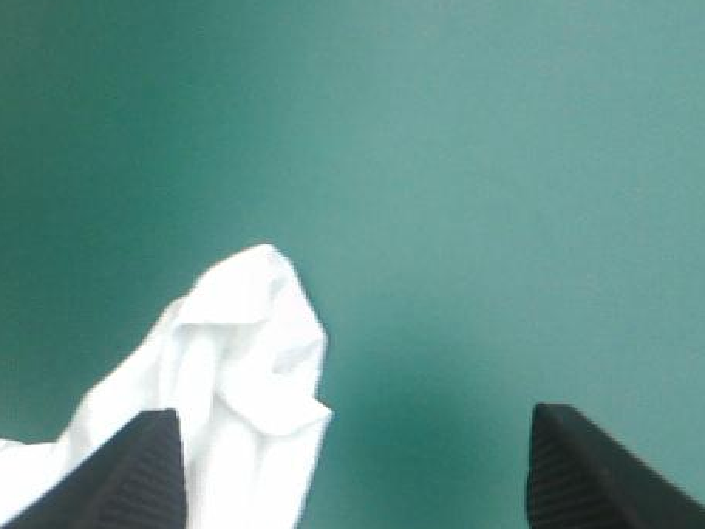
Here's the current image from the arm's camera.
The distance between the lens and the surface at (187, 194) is 26.3 cm.
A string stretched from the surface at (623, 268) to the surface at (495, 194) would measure 4.8 cm.
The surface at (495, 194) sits 25.7 cm from the camera.
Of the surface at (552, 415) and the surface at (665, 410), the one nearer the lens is the surface at (552, 415).
